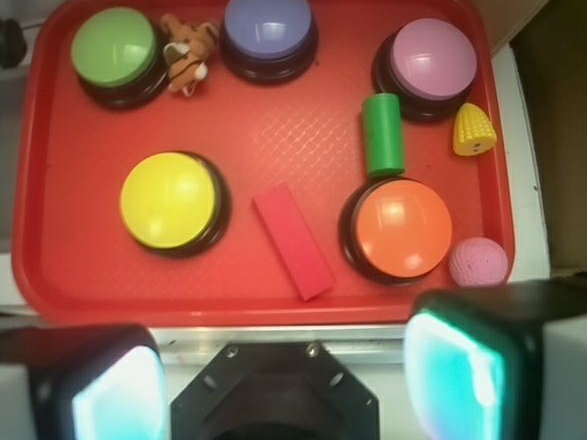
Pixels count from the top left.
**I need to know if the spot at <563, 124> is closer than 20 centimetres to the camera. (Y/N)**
N

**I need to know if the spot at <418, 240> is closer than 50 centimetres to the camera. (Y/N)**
Y

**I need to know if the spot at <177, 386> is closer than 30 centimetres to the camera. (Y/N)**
Y

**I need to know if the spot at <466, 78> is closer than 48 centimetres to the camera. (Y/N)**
Y

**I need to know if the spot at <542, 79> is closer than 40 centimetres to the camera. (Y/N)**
Y

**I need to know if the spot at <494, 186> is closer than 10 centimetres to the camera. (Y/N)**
N

